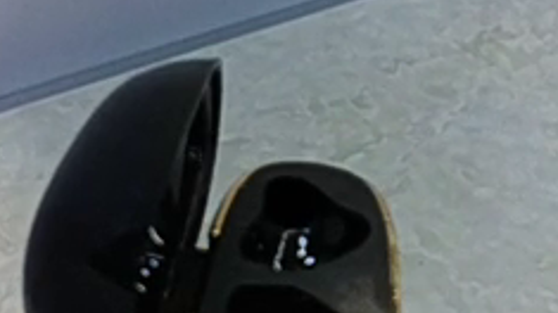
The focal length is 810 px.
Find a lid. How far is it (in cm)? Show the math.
Pixel: (127, 193)
Endpoints: (37, 214), (193, 244)
Span in pixels = sqrt((193 - 37)^2 + (244 - 214)^2) = 159 px
Real span ≈ 1.7 cm
Distance from the camera = focal length * real span / span in pixels = 810 * 1.7 / 159 = 8.7 cm
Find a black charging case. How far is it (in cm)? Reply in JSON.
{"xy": [281, 309], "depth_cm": 8.5}
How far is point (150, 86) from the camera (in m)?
0.10
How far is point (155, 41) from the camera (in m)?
0.71
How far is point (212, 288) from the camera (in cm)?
8.5
